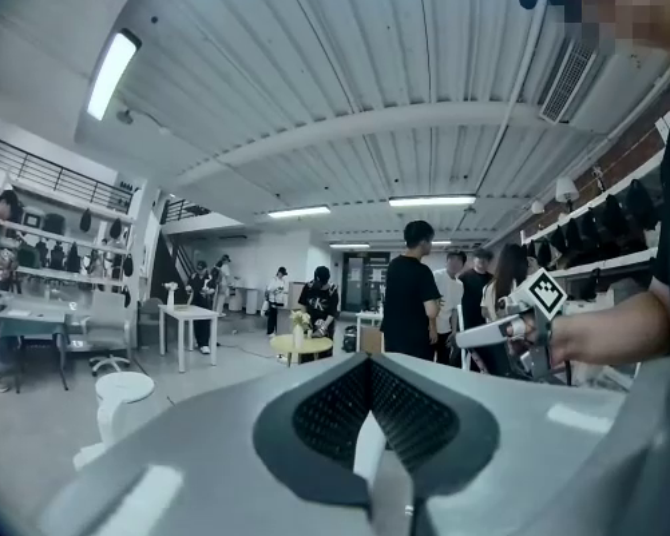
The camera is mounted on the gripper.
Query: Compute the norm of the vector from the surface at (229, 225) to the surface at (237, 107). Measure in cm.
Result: 381 cm
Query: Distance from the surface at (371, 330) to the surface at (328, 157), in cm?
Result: 306 cm
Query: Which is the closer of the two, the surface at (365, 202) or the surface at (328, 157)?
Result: the surface at (328, 157)
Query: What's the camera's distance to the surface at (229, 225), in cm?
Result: 497 cm
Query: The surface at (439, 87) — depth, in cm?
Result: 116 cm
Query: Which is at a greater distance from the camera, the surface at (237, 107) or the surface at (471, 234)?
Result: the surface at (471, 234)
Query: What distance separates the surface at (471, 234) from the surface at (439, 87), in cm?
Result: 383 cm
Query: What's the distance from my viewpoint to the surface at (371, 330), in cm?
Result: 375 cm
